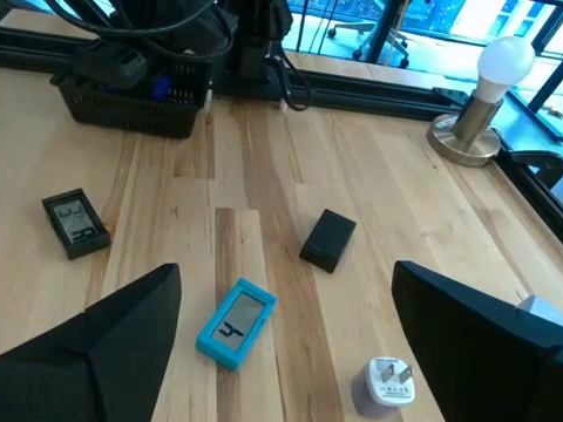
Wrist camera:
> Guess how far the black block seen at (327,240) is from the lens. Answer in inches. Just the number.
14
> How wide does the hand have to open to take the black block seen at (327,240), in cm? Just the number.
3
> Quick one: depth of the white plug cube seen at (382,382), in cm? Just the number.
25
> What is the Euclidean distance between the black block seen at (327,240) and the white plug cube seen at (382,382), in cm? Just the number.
14
